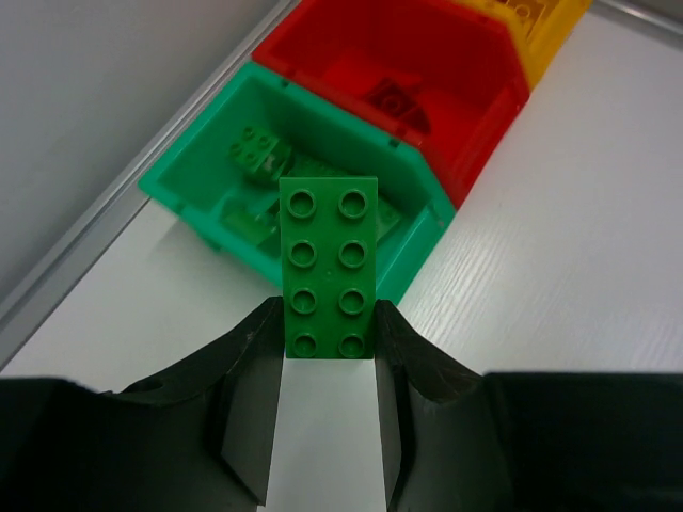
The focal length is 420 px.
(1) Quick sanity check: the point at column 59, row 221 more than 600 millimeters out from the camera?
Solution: no
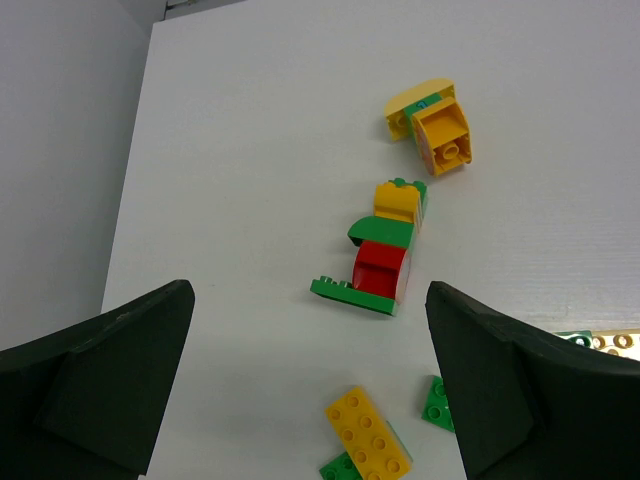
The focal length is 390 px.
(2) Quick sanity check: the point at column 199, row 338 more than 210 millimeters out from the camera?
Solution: yes
